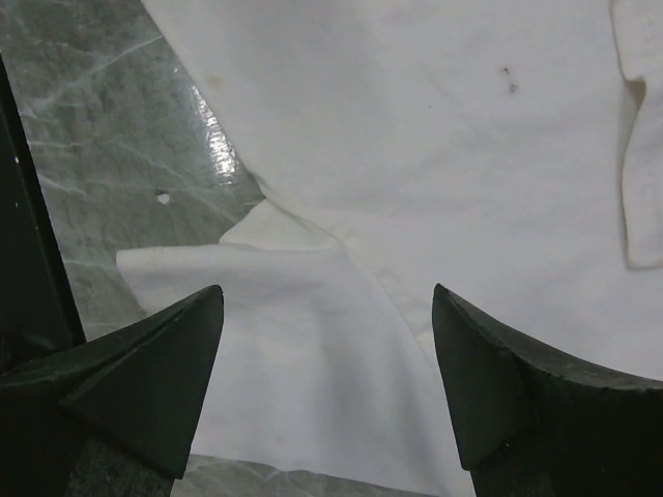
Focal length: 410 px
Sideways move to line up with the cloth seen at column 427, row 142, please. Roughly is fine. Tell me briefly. Best guess: 6 cm right.
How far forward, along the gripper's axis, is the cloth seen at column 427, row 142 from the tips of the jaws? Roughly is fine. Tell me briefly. 12 cm along the approach axis.
